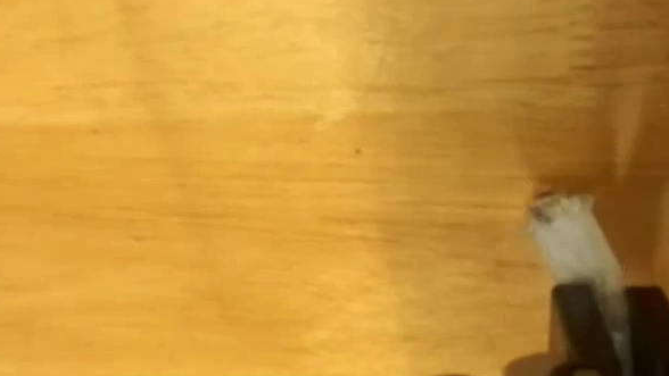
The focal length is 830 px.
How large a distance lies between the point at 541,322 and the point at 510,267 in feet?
0.06

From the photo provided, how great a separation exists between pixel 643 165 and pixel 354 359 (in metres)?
0.09

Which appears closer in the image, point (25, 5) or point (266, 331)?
point (25, 5)

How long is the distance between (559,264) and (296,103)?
0.223 ft

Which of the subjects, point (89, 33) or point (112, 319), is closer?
point (89, 33)

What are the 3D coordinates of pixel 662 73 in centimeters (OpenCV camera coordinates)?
(6.6, -2.3, 16.3)

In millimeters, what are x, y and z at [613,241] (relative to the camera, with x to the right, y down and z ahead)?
(64, 12, 184)

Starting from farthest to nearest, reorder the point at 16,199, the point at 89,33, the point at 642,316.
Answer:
the point at 16,199, the point at 89,33, the point at 642,316

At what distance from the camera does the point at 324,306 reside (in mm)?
216

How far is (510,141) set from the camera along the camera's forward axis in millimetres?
179

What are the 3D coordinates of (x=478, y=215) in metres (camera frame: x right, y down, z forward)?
(0.033, 0.006, 0.190)

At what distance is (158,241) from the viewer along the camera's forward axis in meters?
0.22

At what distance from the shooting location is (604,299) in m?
0.15

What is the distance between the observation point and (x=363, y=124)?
0.613 feet

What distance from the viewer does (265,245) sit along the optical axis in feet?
0.69

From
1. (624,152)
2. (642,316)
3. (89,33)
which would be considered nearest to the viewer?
(642,316)

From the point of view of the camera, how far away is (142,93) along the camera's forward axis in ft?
0.65

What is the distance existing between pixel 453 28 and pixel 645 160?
0.163 ft

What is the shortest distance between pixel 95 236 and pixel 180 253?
2.2cm

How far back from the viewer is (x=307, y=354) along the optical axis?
0.23 metres

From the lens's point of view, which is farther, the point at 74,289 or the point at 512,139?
the point at 74,289

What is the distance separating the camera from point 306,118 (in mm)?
190

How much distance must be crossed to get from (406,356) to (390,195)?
1.92 inches
